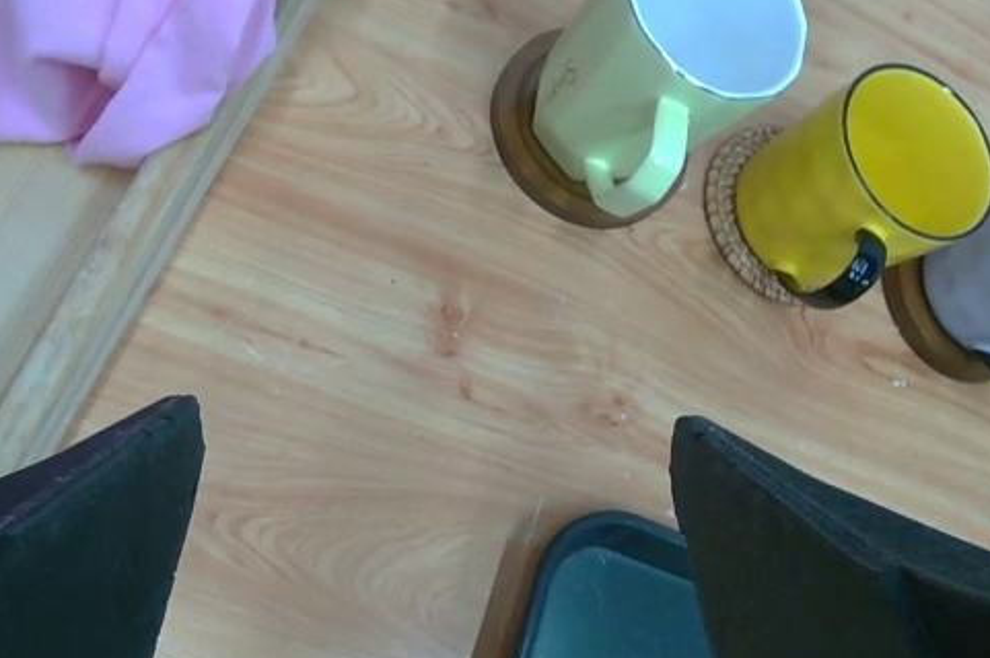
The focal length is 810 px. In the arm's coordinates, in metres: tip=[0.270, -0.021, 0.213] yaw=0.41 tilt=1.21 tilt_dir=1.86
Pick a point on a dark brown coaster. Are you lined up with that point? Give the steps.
Dark brown coaster: pixel (527, 161)
Going straight down, the gripper lands at: (288, 517)
Gap right in the picture ≈ 0.100 m
Gap up in the picture ≈ 0.176 m
Picture right, in the arm's axes = (cos(yaw), sin(yaw)) = (cos(0.41), sin(0.41)) = (0.917, 0.399)
Picture up, in the arm's axes = (-sin(yaw), cos(yaw)) = (-0.399, 0.917)
Move = gap right × picture right + gap up × picture up = 0.100 × (0.917, 0.399) + 0.176 × (-0.399, 0.917) = (0.021, 0.201) m
Goal = tip + move = (0.270, -0.021) + (0.021, 0.201) = (0.291, 0.180) m
Length of the move = √(0.021² + 0.201²) = 0.202 m
Lined up (within 0.02 m)? 0.202 ≥ 0.02, so no
